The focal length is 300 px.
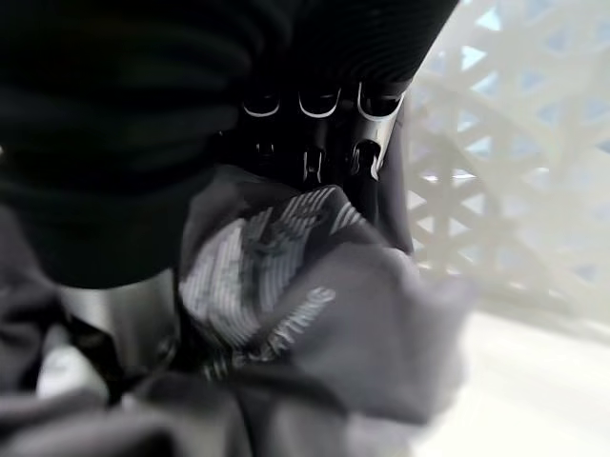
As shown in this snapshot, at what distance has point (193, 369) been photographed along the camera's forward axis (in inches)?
3.00

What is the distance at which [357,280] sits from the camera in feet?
0.24

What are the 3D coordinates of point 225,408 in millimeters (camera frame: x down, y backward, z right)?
(35, -63, -14)

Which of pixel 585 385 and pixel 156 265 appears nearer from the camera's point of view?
pixel 156 265

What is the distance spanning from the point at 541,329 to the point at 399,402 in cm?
12.2

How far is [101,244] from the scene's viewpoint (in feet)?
0.20

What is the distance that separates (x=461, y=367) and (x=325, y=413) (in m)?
0.05

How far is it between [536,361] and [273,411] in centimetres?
14.1

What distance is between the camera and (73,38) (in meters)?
0.04

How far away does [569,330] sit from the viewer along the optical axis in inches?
5.72

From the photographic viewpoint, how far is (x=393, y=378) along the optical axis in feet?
0.24

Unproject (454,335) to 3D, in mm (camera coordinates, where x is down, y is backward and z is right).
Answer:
(25, -81, 44)

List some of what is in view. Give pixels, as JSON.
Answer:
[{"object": "grey garment", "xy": [286, 285]}]

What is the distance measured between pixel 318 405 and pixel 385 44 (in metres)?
0.09

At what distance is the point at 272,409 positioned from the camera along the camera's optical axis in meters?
0.07

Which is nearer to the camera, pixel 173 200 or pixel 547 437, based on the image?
pixel 173 200

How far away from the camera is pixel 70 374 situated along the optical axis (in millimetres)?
64

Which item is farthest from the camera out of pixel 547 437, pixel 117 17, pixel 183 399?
pixel 547 437
